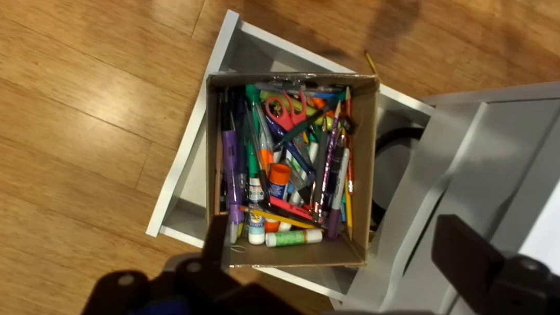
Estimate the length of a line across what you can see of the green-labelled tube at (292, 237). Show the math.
Real size ~ 8.2 cm
Edge pixels: (265, 240), (322, 235)
Apparent size = sqrt((322 - 265)**2 + (240 - 235)**2) = 57 px
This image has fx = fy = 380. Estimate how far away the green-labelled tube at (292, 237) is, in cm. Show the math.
Distance = focal length * real size / apparent size = 380 * 8.2 / 57 = 54.7 cm
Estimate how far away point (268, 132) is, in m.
0.494
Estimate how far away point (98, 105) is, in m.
0.973
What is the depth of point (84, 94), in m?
0.966
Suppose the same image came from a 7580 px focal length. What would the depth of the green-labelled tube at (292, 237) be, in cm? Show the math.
Distance = focal length * real size / apparent size = 7580 * 8.2 / 57 = 1090.5 cm
